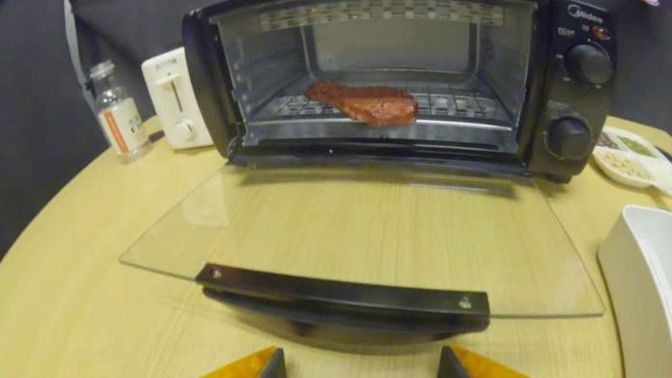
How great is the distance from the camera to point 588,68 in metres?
0.146

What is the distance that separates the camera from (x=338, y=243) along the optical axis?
20.9 centimetres

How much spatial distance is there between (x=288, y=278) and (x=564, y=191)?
0.252 m

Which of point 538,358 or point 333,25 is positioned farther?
point 333,25

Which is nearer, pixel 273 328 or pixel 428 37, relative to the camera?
pixel 273 328

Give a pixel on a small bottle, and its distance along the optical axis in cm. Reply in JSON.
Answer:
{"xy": [118, 112], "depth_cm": 36.9}

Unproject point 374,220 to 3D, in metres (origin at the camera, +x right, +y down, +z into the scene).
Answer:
(0.028, 0.026, 0.225)

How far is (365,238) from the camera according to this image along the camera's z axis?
210mm

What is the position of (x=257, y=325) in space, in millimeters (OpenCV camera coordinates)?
(-46, 86, 156)

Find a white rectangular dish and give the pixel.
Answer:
(669,305)

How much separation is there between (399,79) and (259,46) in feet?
0.638

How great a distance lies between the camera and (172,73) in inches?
12.48

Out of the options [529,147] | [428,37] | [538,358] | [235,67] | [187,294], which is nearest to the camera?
[538,358]

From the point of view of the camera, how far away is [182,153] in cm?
41.2

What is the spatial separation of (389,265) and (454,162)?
11.6 centimetres

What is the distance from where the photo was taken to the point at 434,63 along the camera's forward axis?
0.391 metres

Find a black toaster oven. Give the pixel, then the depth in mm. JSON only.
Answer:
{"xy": [568, 83], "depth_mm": 168}

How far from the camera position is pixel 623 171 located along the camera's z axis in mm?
226

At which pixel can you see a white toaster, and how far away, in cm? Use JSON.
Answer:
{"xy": [175, 99], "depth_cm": 33.7}

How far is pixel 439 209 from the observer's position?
0.228m

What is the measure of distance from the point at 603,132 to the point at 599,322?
0.339 meters
